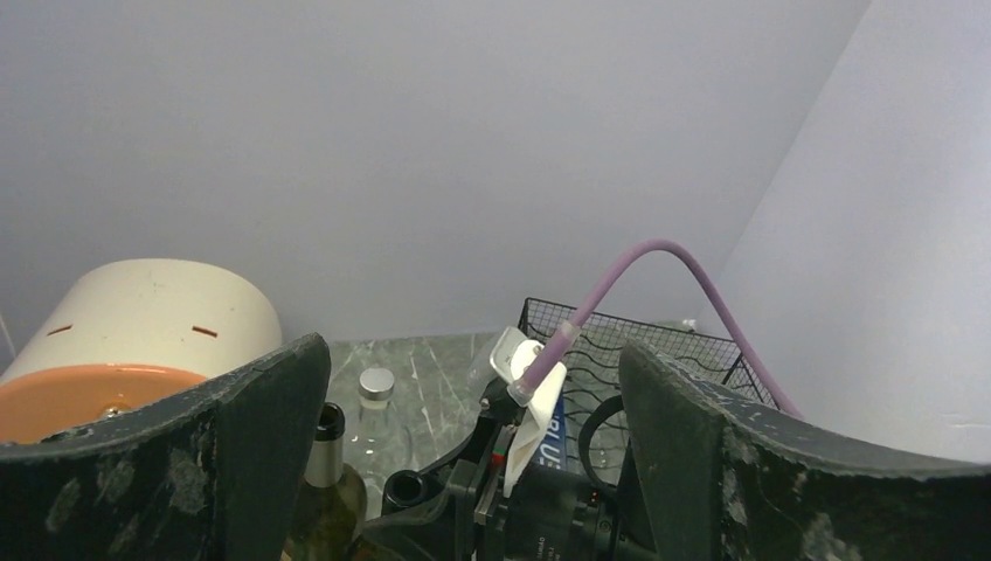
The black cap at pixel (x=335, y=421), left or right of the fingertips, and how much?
Centering the tool tip on the black cap at pixel (x=335, y=421) calls for a sideways translation of 0.110 m to the left.
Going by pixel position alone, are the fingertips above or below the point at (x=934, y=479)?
In the image, the fingertips are above the point at (x=934, y=479).
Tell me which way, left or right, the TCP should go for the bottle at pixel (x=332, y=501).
In the photo, the bottle at pixel (x=332, y=501) is found to the left of the gripper.
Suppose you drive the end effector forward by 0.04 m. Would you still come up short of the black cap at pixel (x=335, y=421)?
Yes.
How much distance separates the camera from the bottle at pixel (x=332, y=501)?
The bottle at pixel (x=332, y=501) appears at a camera distance of 0.405 m.
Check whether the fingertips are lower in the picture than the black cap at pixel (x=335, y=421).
No.
